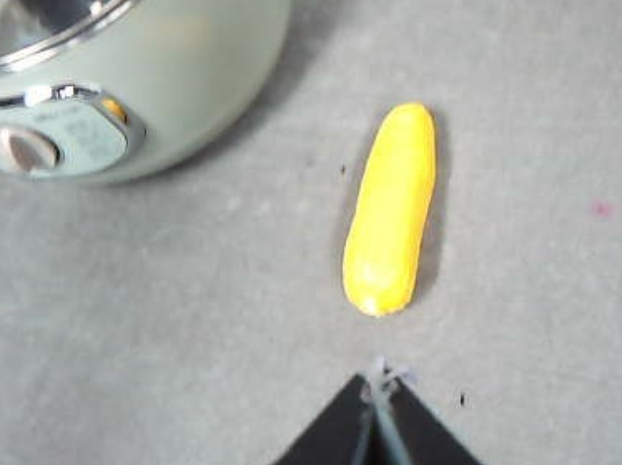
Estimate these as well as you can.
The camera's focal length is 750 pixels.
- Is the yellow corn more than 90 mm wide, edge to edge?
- no
